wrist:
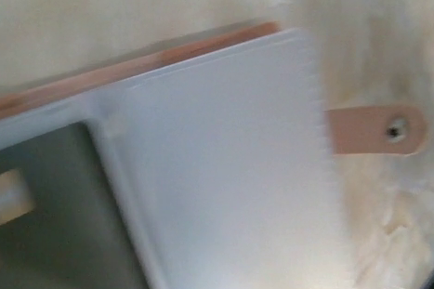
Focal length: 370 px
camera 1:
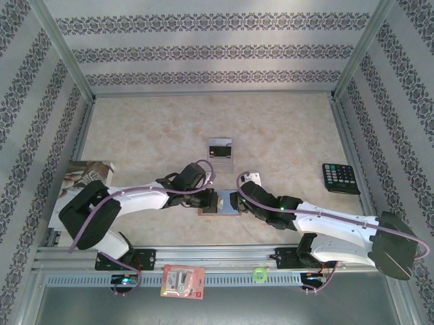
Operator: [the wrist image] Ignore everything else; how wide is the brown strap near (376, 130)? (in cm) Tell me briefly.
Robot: Width-wise, the brown strap near (376, 130) comes in at 1.9 centimetres.
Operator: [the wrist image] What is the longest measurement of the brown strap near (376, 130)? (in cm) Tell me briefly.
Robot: At its longest, the brown strap near (376, 130) measures roughly 4.2 centimetres.
